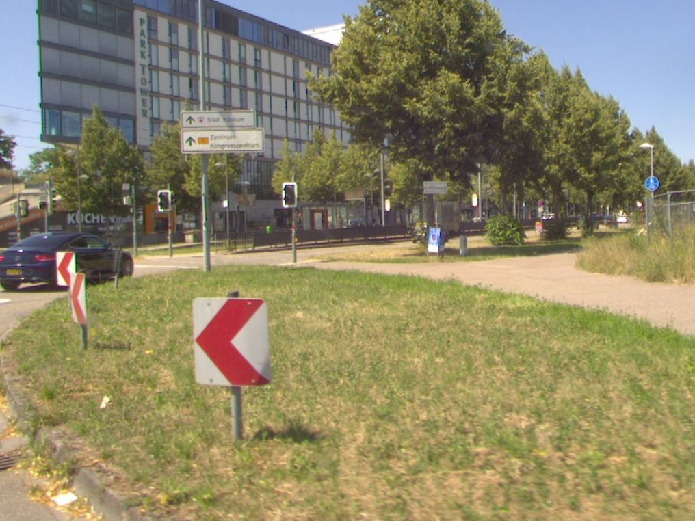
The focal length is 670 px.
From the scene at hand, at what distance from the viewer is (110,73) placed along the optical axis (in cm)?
7463

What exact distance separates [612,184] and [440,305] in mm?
48418

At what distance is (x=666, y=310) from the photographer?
397 inches

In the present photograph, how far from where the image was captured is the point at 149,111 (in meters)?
78.1

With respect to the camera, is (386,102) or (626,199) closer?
(386,102)

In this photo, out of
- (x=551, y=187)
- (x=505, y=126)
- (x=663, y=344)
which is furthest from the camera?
(x=551, y=187)

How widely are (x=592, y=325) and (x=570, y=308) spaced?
5.62 feet

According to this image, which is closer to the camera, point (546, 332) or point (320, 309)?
point (546, 332)

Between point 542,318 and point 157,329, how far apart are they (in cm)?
507

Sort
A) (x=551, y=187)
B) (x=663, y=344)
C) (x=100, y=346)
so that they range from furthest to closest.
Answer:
(x=551, y=187) → (x=100, y=346) → (x=663, y=344)

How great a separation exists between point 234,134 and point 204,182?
31.9 m

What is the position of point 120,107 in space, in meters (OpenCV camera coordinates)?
(-24.34, -16.15, 75.65)

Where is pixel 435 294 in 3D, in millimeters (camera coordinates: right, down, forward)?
(1755, 625, 13095)

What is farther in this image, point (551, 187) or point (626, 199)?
point (626, 199)

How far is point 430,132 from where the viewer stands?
27348 millimetres

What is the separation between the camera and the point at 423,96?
26.2 m

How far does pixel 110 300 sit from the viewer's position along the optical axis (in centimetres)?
1223

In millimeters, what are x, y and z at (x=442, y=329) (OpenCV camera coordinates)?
(1187, 802, 8197)

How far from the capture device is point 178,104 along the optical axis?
82.0 m

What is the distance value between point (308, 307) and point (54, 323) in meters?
3.70

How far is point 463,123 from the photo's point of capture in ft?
86.6

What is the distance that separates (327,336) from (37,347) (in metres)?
3.14

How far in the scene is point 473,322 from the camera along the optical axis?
880 centimetres
